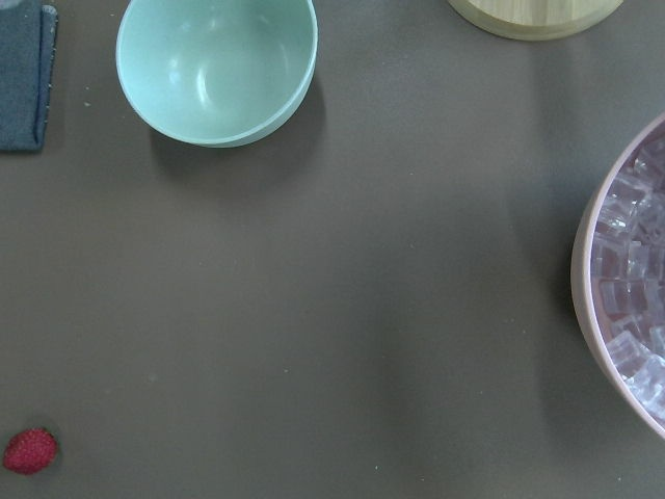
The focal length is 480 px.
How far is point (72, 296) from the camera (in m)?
0.36
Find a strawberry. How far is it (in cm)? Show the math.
Location: (31, 449)
Edge pixels: (30, 429), (30, 474)
Size in the image = 474 - 429 = 45 px
True size ≈ 3.0 cm
Distance = focal length · true size / size in the image = 480 · 3.0 / 45 = 32.0 cm
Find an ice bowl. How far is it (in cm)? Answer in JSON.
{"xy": [617, 269], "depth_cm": 29.2}
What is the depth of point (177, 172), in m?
0.36
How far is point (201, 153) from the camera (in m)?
0.36
